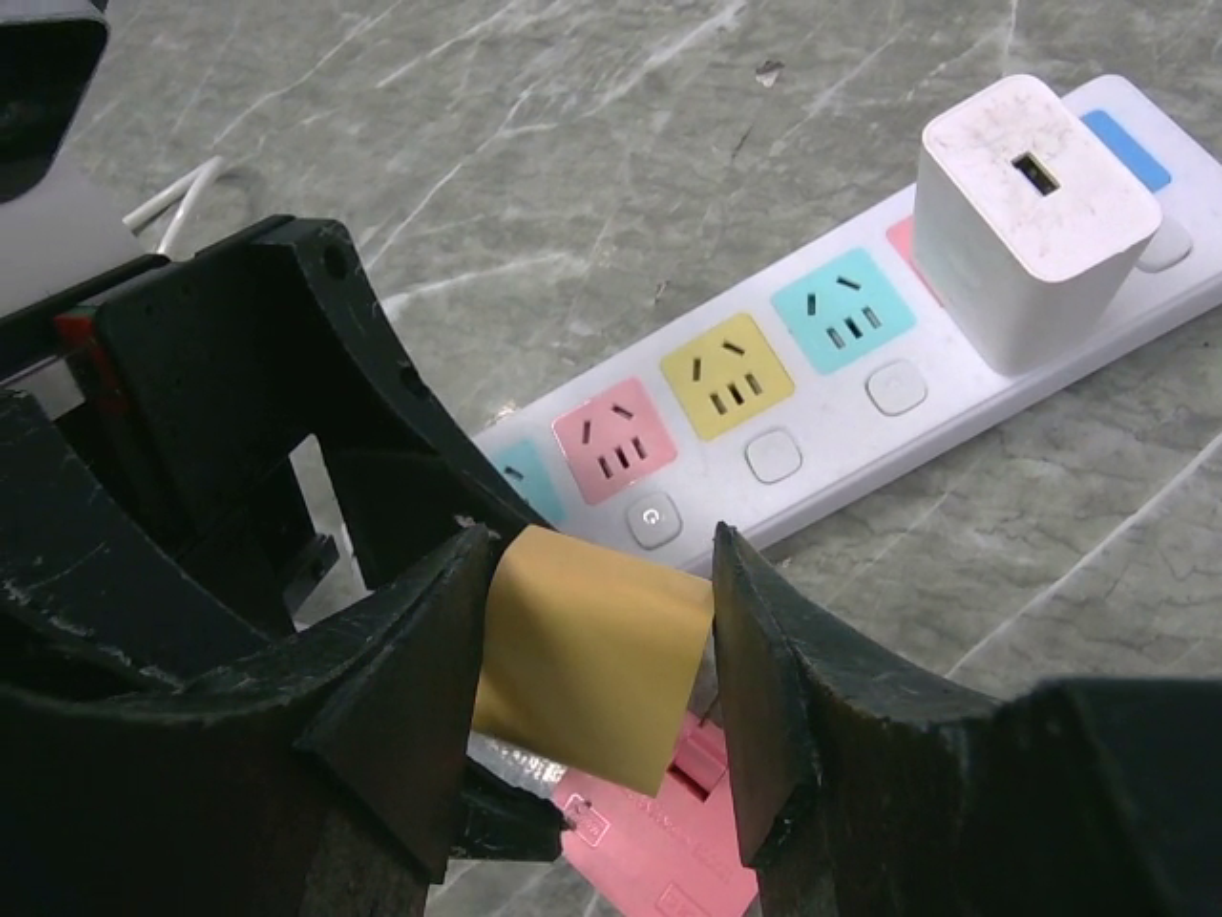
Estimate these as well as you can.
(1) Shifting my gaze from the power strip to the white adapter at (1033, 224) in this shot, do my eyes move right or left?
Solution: right
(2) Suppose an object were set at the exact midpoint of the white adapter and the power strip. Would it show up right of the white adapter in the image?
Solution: no
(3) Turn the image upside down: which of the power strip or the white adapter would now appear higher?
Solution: the power strip
